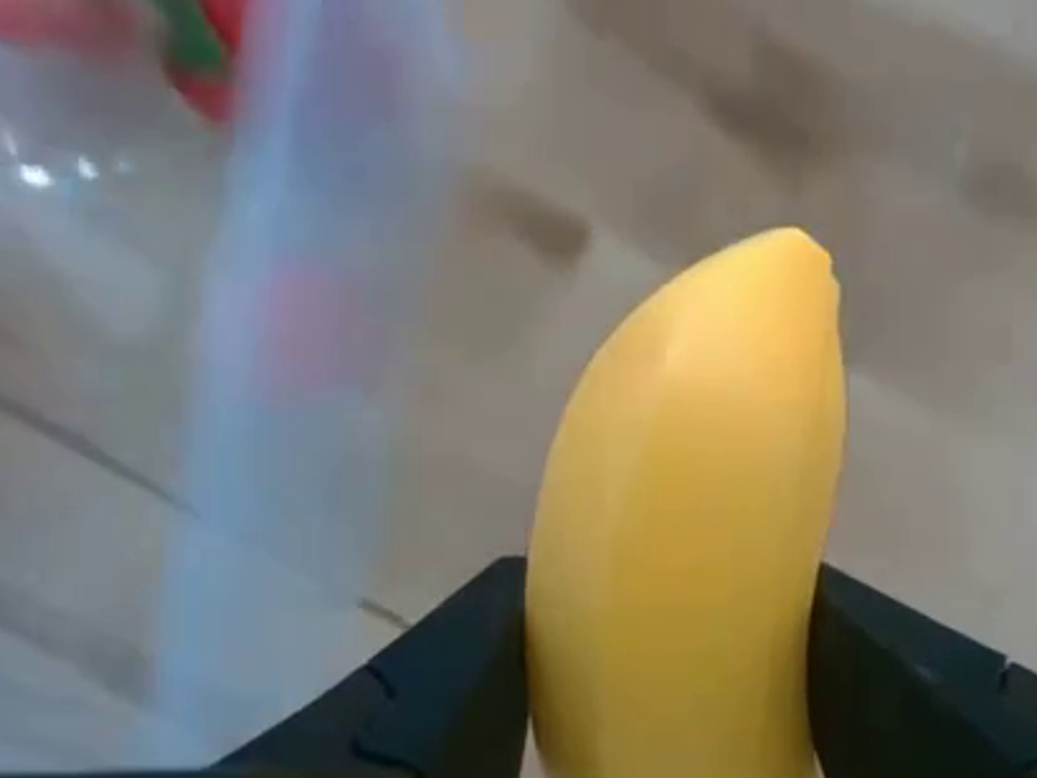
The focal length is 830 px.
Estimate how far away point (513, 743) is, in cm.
8.9
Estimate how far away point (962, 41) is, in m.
0.146
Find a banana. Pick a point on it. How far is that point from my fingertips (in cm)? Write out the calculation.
Where the fingertips would meet: pixel (684, 597), depth ~ 10.9 cm
Banana: pixel (688, 492), depth ~ 8.6 cm
Ahead = object depth - fingertip depth = 8.6 - 10.9 = -2.3 cm
Right of the fingertips ~ -0.2 cm
Down from the fingertips ~ -1.5 cm
Total distance = sqrt(ahead**2 + right**2 + down**2) = sqrt((-2.3)**2 + (-0.2)**2 + (-1.5)**2) = 2.8 cm
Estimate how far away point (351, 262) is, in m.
0.160
